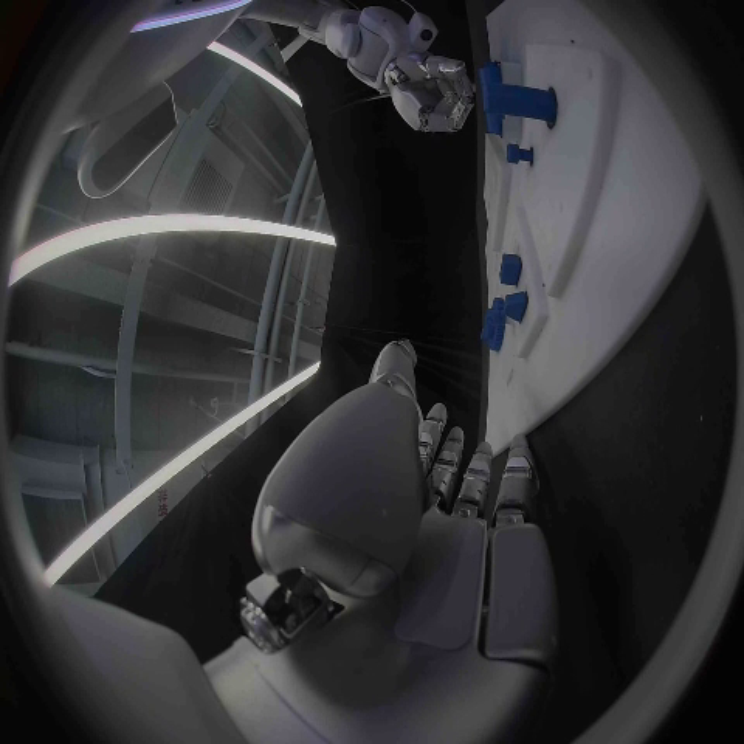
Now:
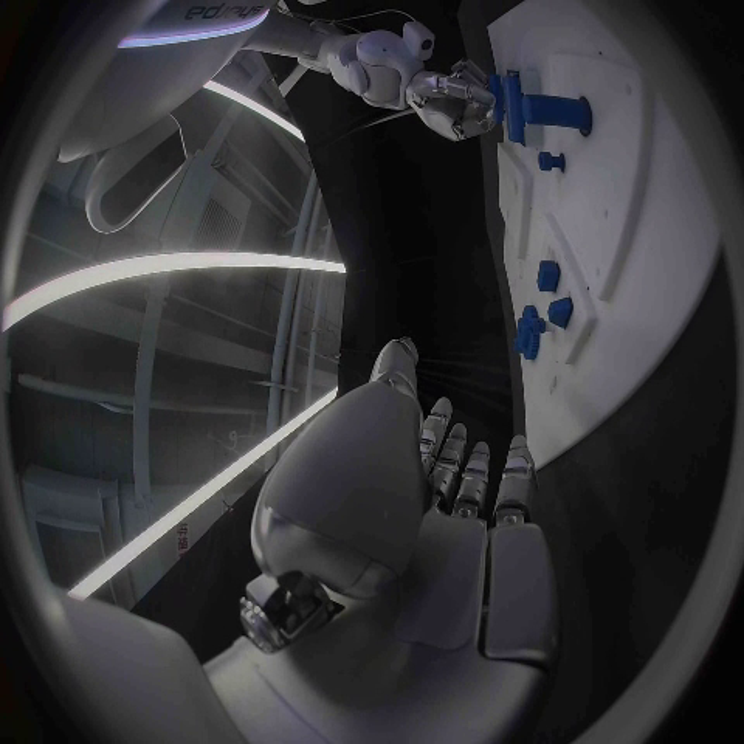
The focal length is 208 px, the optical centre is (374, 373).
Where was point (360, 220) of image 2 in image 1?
[353, 195]
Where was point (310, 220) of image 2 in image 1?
[304, 190]
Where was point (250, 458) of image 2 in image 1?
[231, 425]
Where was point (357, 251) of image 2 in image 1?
[348, 226]
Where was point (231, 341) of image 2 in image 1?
[217, 307]
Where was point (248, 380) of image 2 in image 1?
[232, 347]
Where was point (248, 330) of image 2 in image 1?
[234, 297]
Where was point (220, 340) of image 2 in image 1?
[206, 305]
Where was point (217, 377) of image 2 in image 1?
[201, 342]
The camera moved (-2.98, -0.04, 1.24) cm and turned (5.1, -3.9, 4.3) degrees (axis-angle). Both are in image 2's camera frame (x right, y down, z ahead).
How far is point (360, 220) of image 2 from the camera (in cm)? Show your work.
Same point in image 1: (353, 195)
Lens distortion: too large to triangulate
Depth ≈ 150.4 cm
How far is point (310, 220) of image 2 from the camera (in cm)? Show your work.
Same point in image 1: (304, 190)
Lens distortion: too large to triangulate
Depth ≈ 239.8 cm
